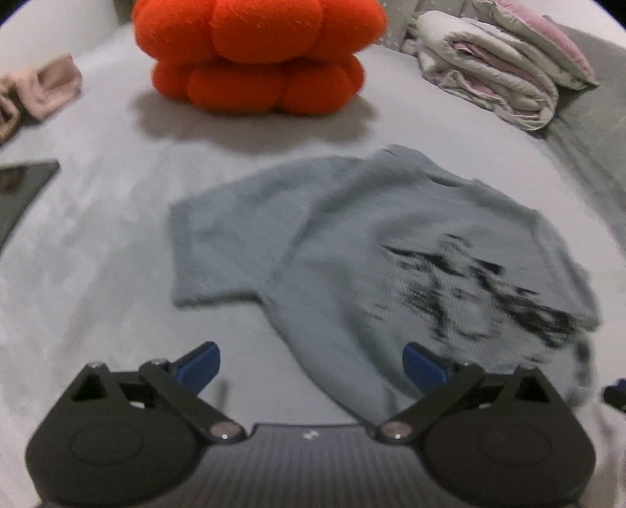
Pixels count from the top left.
Looking at the spot at pixel (x=196, y=80) and the spot at pixel (x=388, y=123), what sits nearer the lens is the spot at pixel (x=196, y=80).
The camera is separated from the spot at pixel (x=110, y=102) by 34 cm.
From the lens, the spot at pixel (x=179, y=110) is about 34 cm away.
From the camera's viewpoint, the closer of the spot at pixel (x=459, y=331) and the spot at pixel (x=538, y=313) is the spot at pixel (x=459, y=331).
The spot at pixel (x=470, y=384) is at a depth of 8 cm.
